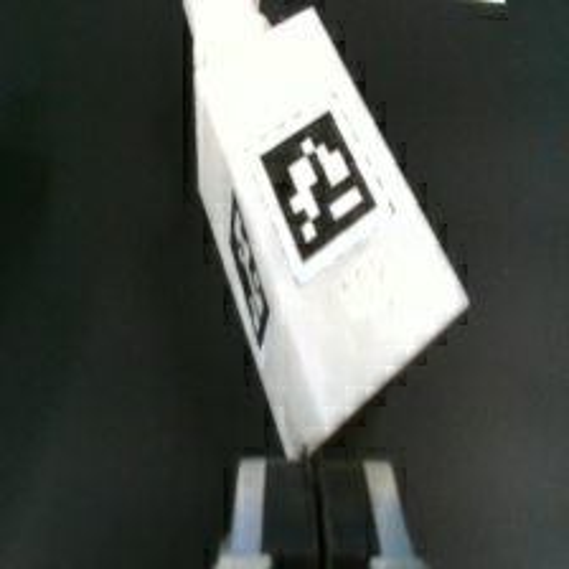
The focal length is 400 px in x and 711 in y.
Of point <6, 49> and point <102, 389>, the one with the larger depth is point <6, 49>.
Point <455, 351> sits 11.8 centimeters from the camera.
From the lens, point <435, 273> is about 8.6 centimeters away.
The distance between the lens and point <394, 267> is 8.6 centimeters.
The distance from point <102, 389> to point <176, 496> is 2.7 centimeters.
